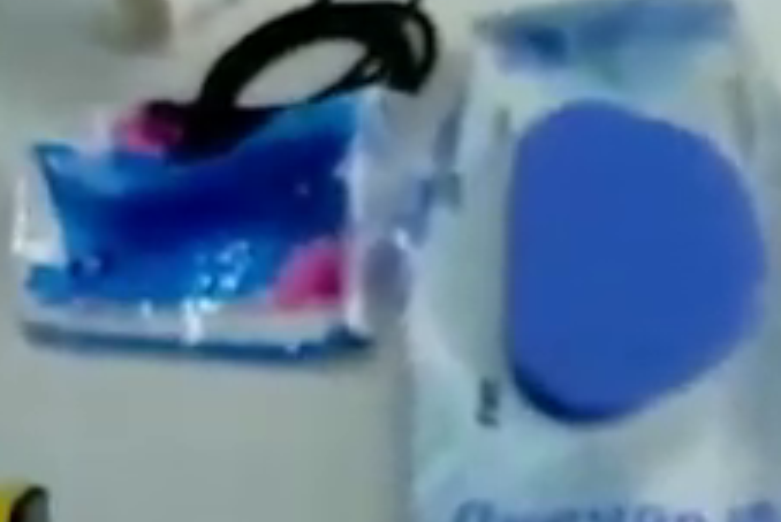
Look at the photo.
Operator: Is the blue disc at pixel <630, 288> closer to the right or left edge of the photo?
Robot: right
Operator: If a crop mistakenly cut the blue disc at pixel <630, 288> out of the photo, which half was kept, left or right?
Robot: left
